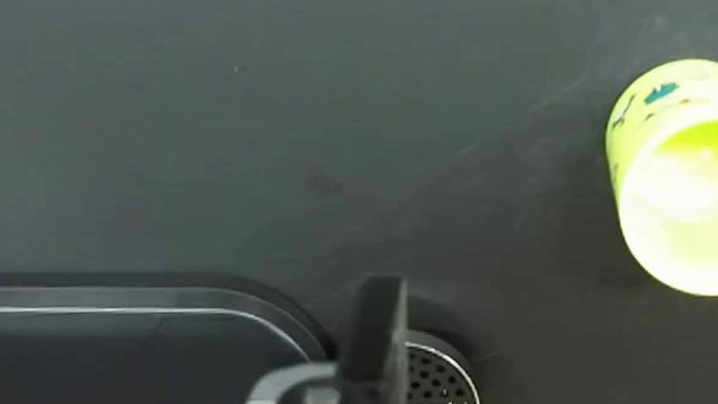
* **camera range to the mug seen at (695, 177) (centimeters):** 45.2
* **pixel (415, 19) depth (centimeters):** 45.9
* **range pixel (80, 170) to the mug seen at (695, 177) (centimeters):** 33.5
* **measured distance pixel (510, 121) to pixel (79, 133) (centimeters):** 23.5
